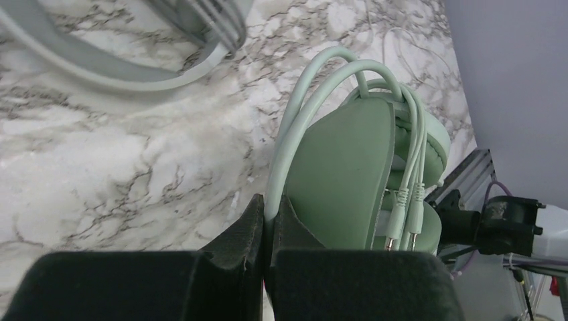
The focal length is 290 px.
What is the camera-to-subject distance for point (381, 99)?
162 millimetres

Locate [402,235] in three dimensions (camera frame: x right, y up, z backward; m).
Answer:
(0.080, -0.049, -0.199)

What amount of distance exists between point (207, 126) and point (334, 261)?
0.268 metres

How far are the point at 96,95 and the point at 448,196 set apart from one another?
2.003 ft

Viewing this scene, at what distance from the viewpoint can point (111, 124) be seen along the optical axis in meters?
0.233

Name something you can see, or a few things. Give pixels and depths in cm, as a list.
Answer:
- mint-green headset [341, 174]: 13.4 cm

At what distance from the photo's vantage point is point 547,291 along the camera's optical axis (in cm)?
97.1

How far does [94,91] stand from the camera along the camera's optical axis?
0.746ft

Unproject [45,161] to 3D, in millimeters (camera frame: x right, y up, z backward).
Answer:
(-173, 2, -206)

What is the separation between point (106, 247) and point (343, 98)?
1.080ft

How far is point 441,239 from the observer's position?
1.728 feet

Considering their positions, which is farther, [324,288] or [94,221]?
[94,221]

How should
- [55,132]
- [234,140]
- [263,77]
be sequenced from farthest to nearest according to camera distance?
[263,77]
[234,140]
[55,132]

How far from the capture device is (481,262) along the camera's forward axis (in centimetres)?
65.6

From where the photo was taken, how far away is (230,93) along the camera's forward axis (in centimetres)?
30.2

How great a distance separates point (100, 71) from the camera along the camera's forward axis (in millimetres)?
195

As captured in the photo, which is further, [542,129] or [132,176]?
[542,129]
